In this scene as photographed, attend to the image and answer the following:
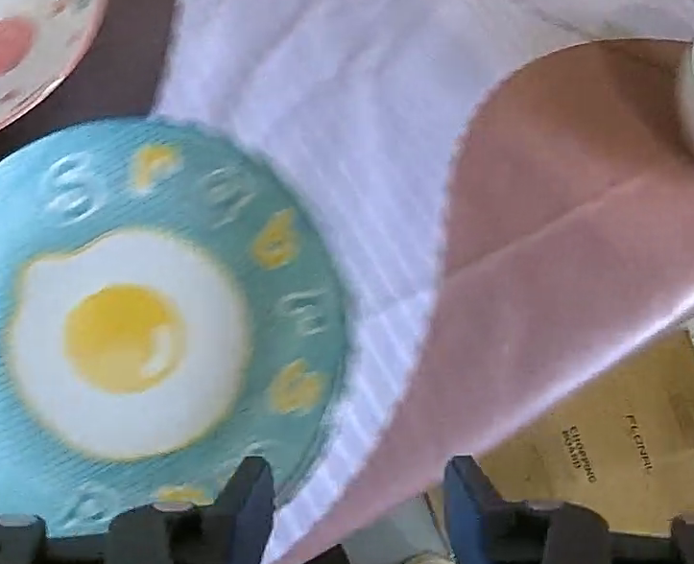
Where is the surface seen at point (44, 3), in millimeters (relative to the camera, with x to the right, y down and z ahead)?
(-178, -167, 375)

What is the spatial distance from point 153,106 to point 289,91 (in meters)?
0.076

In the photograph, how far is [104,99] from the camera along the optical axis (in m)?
0.366

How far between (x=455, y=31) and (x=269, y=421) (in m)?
0.273

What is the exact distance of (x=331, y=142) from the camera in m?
0.382

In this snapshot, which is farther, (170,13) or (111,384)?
(170,13)

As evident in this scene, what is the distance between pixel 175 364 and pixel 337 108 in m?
0.168

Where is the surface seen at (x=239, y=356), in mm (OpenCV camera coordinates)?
(-49, 34, 322)

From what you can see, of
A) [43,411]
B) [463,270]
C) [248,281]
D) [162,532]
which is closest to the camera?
[162,532]

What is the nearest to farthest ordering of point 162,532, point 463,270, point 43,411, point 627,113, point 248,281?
point 162,532, point 43,411, point 248,281, point 463,270, point 627,113

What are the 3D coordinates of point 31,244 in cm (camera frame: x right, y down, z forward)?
(-14.5, -1.9, 30.6)

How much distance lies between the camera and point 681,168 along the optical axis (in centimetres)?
43.0

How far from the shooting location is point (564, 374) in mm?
360

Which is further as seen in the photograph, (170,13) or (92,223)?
(170,13)

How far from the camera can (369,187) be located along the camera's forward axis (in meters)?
0.376

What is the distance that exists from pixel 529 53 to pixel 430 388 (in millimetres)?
234

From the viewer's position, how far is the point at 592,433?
1194 millimetres

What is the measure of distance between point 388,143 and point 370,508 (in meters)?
0.194

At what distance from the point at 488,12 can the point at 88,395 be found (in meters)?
0.338

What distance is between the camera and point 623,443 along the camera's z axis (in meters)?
1.200

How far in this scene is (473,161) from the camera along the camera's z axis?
395 mm

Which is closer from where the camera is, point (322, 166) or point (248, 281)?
point (248, 281)

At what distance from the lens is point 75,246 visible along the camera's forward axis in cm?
31.5
